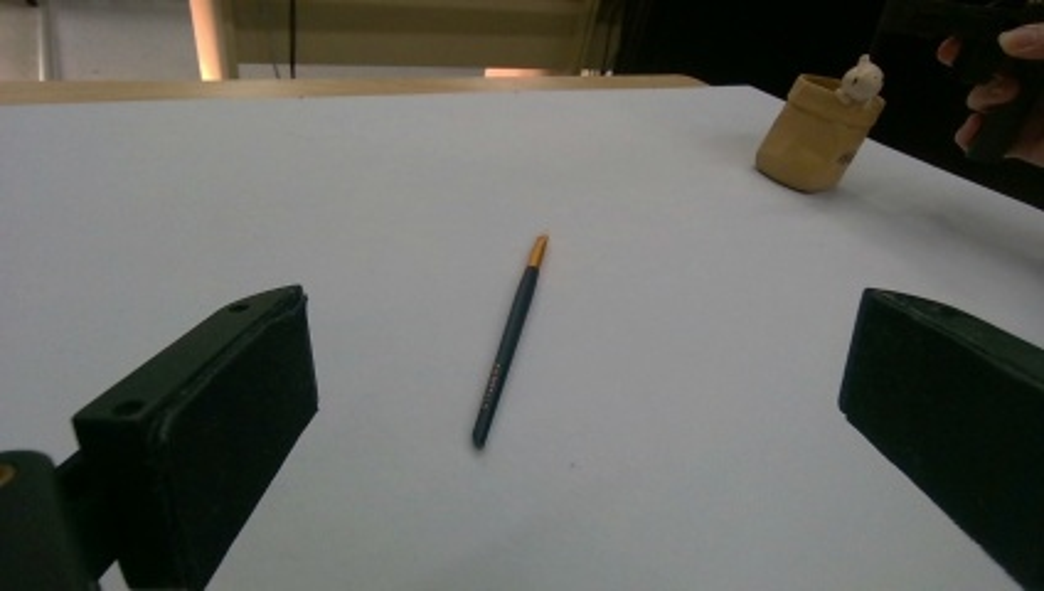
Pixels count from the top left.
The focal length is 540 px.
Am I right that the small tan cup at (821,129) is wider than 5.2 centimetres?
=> Yep
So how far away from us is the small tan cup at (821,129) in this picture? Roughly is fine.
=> The small tan cup at (821,129) sits 16 inches from the camera.
